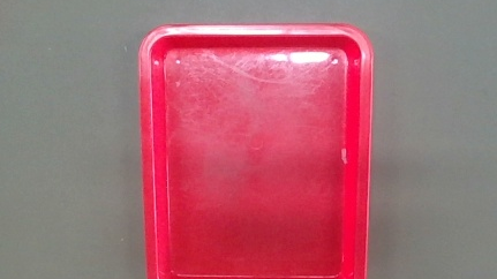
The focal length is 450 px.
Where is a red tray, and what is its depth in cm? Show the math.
Pixel: (256, 110)
Endpoints: (143, 164), (369, 164)
Span in the image = 369 - 143 = 226 px
True span ≈ 26.4 cm
Distance from the camera = focal length × true span / span in the image = 450 × 26.4 / 226 = 52.6 cm
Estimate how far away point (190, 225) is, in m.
0.560
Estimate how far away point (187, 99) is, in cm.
53.9
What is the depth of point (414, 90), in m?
0.532
